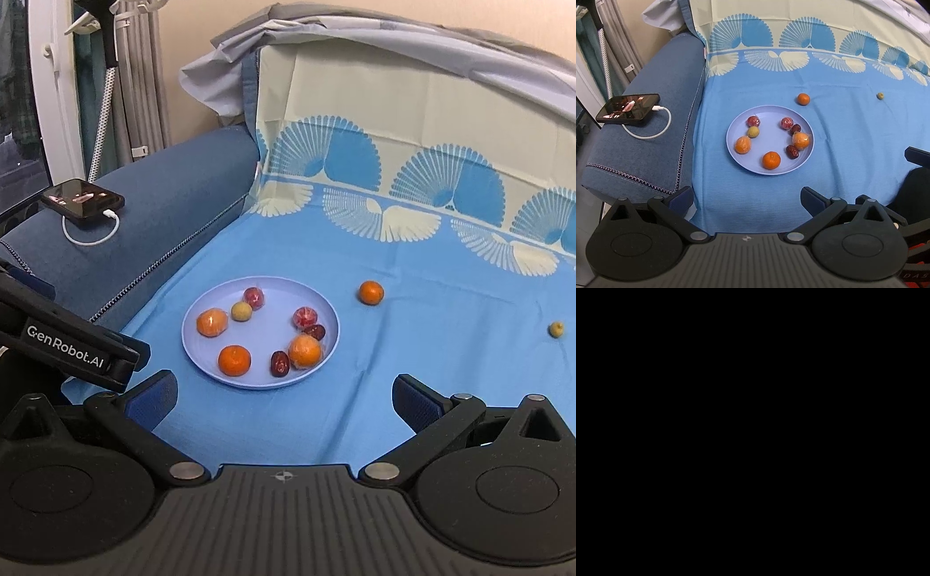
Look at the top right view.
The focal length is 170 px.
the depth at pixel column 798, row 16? about 50.6 centimetres
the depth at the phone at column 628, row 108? about 25.4 centimetres
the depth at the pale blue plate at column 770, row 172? about 33.9 centimetres
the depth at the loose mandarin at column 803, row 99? about 44.6 centimetres
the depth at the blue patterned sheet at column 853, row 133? about 37.6 centimetres
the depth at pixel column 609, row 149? about 21.1 centimetres
